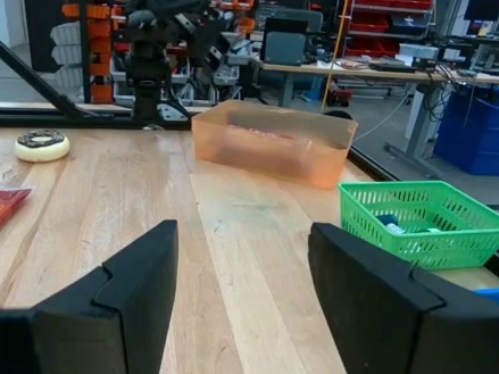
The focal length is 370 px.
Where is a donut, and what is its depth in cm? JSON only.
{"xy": [41, 144], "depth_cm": 58.5}
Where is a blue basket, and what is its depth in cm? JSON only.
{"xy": [498, 110], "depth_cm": 255.1}
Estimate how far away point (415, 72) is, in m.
2.467
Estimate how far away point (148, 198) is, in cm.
50.0
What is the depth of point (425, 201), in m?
0.471
